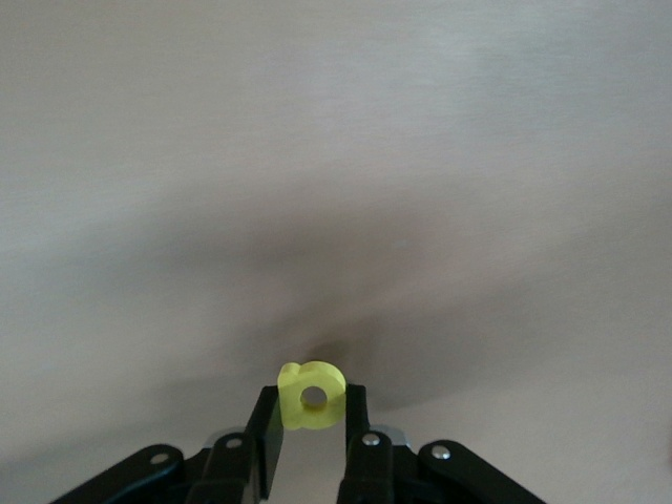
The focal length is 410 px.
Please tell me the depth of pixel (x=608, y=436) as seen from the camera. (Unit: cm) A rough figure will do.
roughly 17 centimeters
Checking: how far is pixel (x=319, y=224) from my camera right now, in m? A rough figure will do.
roughly 0.15 meters
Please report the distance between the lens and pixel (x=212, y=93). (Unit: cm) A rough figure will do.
roughly 14 centimeters
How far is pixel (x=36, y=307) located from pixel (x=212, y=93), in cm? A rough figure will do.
roughly 11 centimeters
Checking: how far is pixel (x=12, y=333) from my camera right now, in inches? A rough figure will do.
roughly 6 inches
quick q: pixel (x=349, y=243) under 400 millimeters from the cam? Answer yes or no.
yes
